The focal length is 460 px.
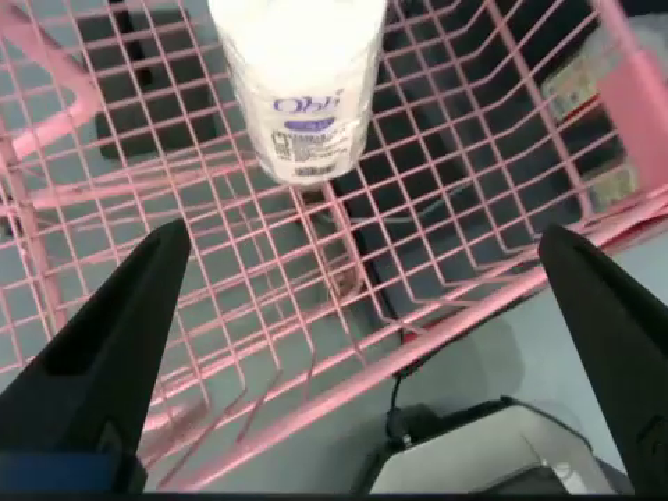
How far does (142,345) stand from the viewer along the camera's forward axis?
0.099m

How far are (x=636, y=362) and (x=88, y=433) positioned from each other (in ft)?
0.321

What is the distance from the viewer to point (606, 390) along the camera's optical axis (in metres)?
0.093

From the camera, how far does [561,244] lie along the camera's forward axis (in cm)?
11.3

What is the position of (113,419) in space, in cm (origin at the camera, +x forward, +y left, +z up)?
(8.4, 4.1, -3.1)

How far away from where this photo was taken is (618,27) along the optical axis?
239 millimetres

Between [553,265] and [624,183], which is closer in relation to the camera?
[553,265]

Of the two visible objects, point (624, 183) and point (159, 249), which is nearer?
point (159, 249)

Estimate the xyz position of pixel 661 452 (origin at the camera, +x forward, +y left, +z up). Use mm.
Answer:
(77, -56, -35)

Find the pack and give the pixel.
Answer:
(299, 84)

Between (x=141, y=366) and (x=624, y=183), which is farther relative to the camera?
(x=624, y=183)

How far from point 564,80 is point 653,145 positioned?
0.761 feet

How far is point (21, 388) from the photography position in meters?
0.075

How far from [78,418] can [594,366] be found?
10.0 cm

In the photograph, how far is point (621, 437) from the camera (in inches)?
3.50

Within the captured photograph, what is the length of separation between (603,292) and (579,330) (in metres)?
0.013

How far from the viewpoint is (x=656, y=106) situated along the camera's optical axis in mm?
234

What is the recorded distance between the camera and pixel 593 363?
0.322ft
